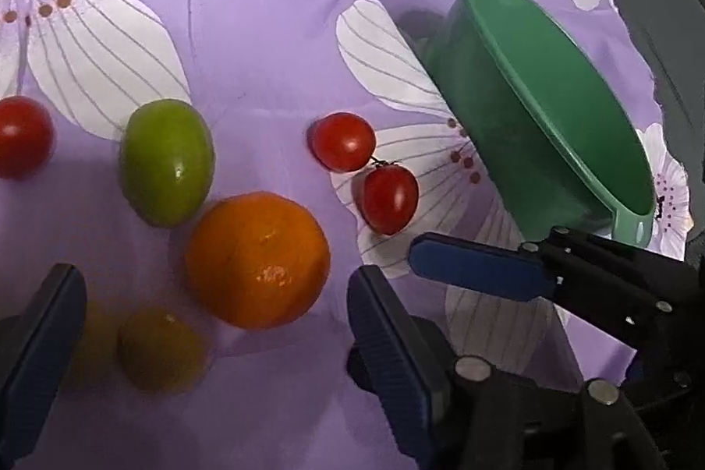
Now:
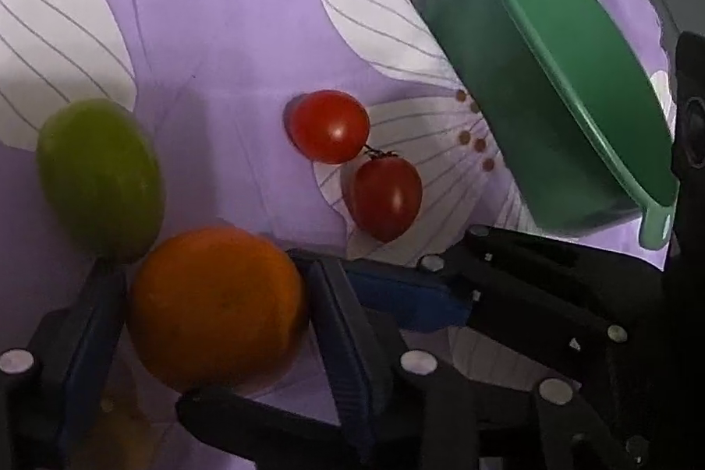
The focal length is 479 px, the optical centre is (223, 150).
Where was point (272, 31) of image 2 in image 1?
[298, 68]
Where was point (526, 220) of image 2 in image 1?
[508, 222]
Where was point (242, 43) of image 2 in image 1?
[274, 76]
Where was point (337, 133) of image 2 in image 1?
[350, 145]
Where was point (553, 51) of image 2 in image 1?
[542, 98]
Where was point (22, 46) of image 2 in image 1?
[102, 62]
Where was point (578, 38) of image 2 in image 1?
[564, 86]
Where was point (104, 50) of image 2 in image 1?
[167, 72]
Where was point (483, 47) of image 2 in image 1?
[470, 83]
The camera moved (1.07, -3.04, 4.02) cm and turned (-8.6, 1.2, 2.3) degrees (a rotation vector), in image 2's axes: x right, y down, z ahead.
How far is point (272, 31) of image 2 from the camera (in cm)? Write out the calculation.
Match in image 1: (298, 68)
Lens distortion: small
Corrected for the turn = (298, 68) rotated by (8.6, -1.2, -2.3) degrees = (285, -11)
Parallax in y = -11 - 31 = -42 px
Pixels from centre = -11 - 150 = -161 px
Depth = (focal length * move down - pixels from centre * move ahead) / parallax = (479 * (-3.04) - (-161) * 4.02) / (-42) = (-1456.16 - (-647.22)) / (-42) = -808.94 / (-42) = 19.3 cm
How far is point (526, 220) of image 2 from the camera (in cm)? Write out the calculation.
Match in image 1: (508, 222)
Lens distortion: too large to triangulate
Estimated depth ~ 16.9 cm
